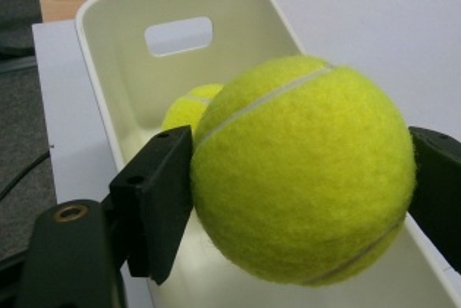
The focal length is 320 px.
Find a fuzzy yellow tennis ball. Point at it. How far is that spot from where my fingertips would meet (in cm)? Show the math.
Where the fingertips would meet: pixel (292, 162), depth ~ 10.8 cm
Fuzzy yellow tennis ball: pixel (305, 167), depth ~ 7.8 cm
Ahead = object depth - fingertip depth = 7.8 - 10.8 = -3.0 cm
Right of the fingertips ~ 0.2 cm
Down from the fingertips ~ 0.3 cm
Total distance = sqrt(ahead**2 + right**2 + down**2) = sqrt((-3.0)**2 + 0.2**2 + 0.3**2) = 3.0 cm
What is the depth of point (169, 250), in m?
0.085
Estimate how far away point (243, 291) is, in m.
0.191
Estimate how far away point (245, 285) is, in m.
0.192
